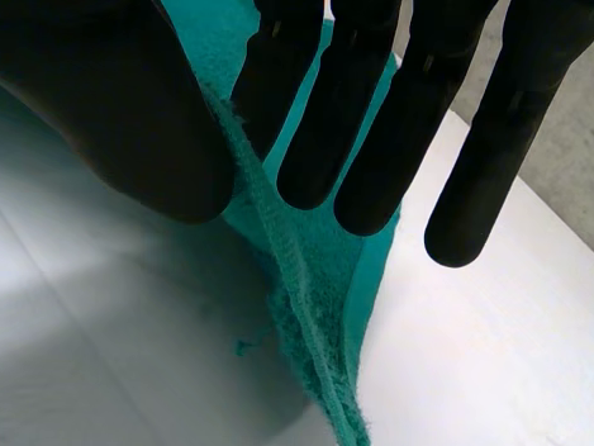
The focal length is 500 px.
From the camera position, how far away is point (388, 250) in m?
0.27

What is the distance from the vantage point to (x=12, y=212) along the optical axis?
155mm

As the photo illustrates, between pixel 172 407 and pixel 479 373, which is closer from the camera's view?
pixel 172 407

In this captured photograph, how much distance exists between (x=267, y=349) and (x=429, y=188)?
0.24 metres

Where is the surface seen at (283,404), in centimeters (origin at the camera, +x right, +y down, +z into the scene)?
(-0.5, 6.0, 16.1)

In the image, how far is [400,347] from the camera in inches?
8.80

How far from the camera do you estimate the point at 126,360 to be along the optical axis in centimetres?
14.3

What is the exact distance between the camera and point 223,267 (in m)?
0.18

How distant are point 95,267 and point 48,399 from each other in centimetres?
4.4

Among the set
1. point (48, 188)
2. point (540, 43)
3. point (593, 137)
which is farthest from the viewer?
point (593, 137)

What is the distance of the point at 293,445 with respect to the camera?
0.15 meters

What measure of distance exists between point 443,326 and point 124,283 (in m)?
0.17

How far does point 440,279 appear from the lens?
11.26 inches

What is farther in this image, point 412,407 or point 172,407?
point 412,407

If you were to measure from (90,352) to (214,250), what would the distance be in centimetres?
6.3

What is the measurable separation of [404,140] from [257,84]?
0.04m

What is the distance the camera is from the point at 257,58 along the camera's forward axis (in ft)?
0.45

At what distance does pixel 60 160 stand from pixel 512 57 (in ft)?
0.49

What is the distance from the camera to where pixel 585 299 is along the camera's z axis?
410 mm

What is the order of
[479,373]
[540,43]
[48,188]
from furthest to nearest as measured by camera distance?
[479,373] → [48,188] → [540,43]

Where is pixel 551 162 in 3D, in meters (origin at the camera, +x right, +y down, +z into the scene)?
(0.286, -0.067, 0.560)

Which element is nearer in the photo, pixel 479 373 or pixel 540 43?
pixel 540 43

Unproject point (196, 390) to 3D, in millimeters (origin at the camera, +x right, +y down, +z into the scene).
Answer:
(-30, 51, 148)
